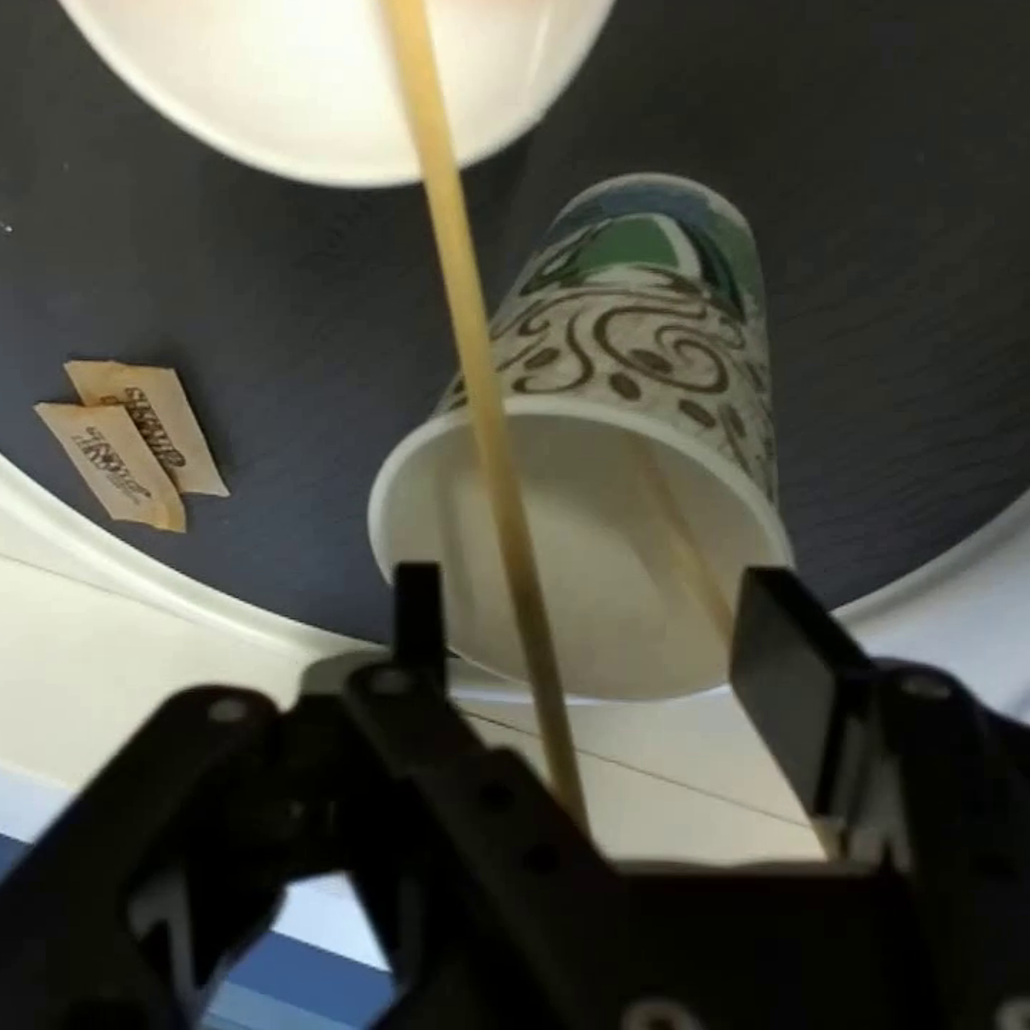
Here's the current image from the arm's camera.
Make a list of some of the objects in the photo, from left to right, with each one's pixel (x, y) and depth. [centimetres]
- brown sugar packet: [105, 445], 40.4 cm
- brown sugar packet: [153, 396], 37.8 cm
- patterned paper cup: [631, 348], 20.5 cm
- wooden stir stick: [695, 574], 22.7 cm

